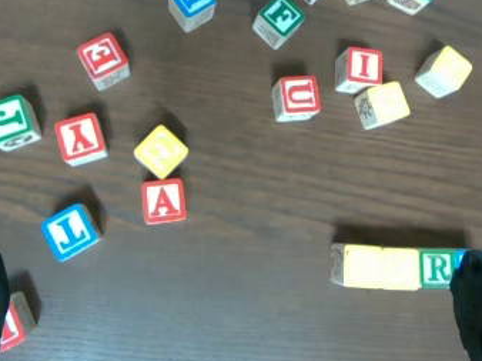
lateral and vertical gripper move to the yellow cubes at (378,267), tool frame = right: 11.4cm, down: 18.5cm
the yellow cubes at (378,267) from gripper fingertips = 28.9cm
